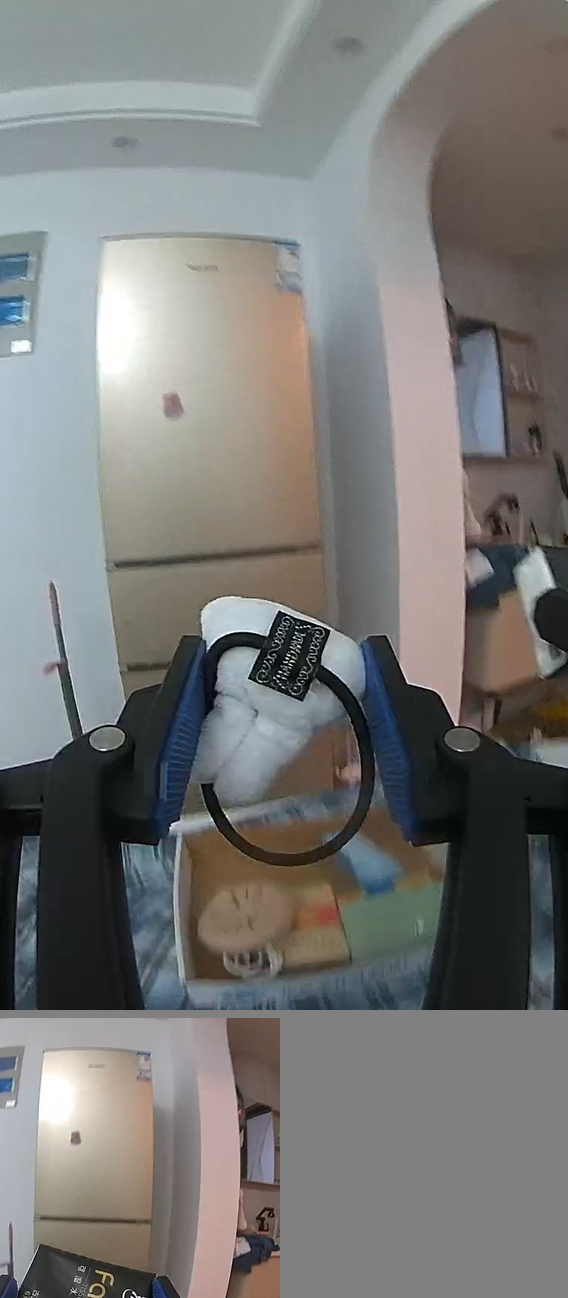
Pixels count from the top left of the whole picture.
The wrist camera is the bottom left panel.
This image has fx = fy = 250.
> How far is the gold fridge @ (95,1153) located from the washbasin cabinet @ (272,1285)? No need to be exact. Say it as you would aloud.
One hundred twenty-six centimetres.
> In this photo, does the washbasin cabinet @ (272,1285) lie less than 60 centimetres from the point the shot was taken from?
No.
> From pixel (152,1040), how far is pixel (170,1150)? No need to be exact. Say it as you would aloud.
Eighty-six centimetres.
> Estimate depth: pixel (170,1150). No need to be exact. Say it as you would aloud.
One hundred seventy-one centimetres.
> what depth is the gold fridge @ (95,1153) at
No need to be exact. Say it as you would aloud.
One hundred nine centimetres.
